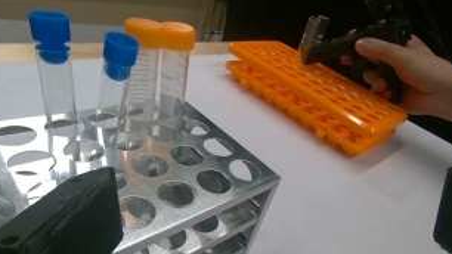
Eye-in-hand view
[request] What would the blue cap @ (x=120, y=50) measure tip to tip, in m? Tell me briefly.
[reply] 0.023 m, roughly.
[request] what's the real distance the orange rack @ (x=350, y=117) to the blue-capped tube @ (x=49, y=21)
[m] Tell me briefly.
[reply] About 0.310 m.
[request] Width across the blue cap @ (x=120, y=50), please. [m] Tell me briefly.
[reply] Roughly 0.015 m.
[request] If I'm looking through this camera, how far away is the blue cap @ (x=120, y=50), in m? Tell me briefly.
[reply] The camera is 0.152 m from the blue cap @ (x=120, y=50).
